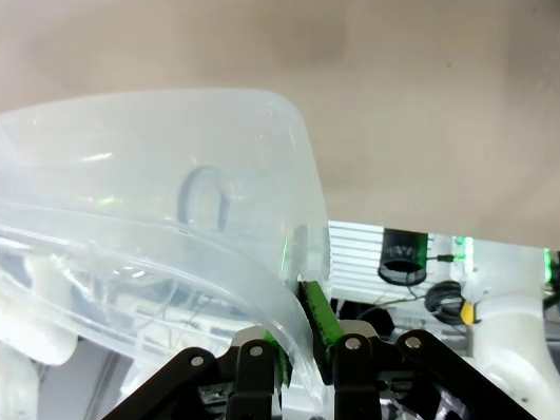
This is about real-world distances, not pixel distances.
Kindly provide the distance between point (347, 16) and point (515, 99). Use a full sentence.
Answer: The Euclidean distance from point (347, 16) to point (515, 99) measures 14.8 centimetres.
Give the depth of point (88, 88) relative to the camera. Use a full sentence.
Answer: As far as I can tell, point (88, 88) is 36.8 centimetres from the camera.
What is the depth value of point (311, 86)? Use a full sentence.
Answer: The estimated depth of point (311, 86) from the camera is 30.7 centimetres.
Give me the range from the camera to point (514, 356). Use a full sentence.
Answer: Seen from the camera, point (514, 356) lies at a depth of 39.6 centimetres.
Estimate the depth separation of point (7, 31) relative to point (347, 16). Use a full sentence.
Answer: The extra depth of point (7, 31) over point (347, 16) is 6.9 centimetres.
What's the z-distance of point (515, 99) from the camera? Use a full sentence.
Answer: The depth at point (515, 99) is 25.8 centimetres.
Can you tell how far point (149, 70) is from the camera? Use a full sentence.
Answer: Point (149, 70) appears at a camera distance of 33.2 centimetres.
